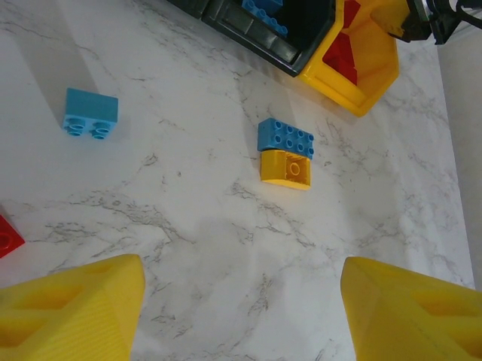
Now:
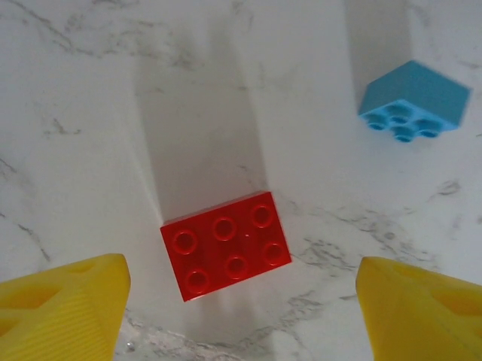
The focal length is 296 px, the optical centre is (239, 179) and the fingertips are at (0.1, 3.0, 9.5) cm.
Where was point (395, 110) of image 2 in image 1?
[71, 121]
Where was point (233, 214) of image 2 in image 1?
out of view
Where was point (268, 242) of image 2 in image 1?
out of view
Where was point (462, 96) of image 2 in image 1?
[114, 103]
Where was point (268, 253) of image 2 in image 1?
out of view
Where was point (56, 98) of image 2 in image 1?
out of view
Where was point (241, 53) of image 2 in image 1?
out of view
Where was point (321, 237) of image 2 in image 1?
[60, 220]
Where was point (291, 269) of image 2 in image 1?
[42, 251]
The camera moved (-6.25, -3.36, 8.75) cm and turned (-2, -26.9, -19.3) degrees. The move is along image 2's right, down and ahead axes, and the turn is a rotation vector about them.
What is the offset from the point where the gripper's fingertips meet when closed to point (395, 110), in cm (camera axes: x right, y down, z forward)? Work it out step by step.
Match in image 1: (71, 121)
Lens distortion: small
Corrected for the turn = (71, 121) rotated by (2, 26.9, 19.3) degrees = (248, 93)
Disparity in x = 248 − 395 = -147 px
Pixels from centre = 248 − 239 = 9 px
Depth = (focal length × move right − pixels from centre × move ahead) / disparity = (296 × (-6.25) − 9 × 8.75) / (-147) = (-1850 − 78.75) / (-147) = -1928.75 / (-147) = 13.1 cm
Right of the camera = (x − centre x) × depth / focal length = (395 − 239) × 13.1 / 296 = 6.9 cm
Down from the camera = (y − centre y) × depth / focal length = (110 − 179) × 13.1 / 296 = -3.1 cm
Offset = (right, down, depth) − fingertips = (6.9, -3.1, 13.1) − (0.1, 3.0, 9.5) = (6.8, -6.1, 3.6) cm
Between the fingers? no
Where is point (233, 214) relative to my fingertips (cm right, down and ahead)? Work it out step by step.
Match in image 1: out of view, so can't triangulate
Depth by eye ≈ 12.0 cm
Right of the camera = (x − centre x) × depth / focal length = (233 − 239) × 12.0 / 296 = -0.2 cm
Down from the camera = (y − centre y) × depth / focal length = (214 − 179) × 12.0 / 296 = 1.4 cm
Offset = (right, down, depth) − fingertips = (-0.2, 1.4, 12.0) − (0.1, 3.0, 9.5) = (-0.3, -1.6, 2.5) cm
Between the fingers? no
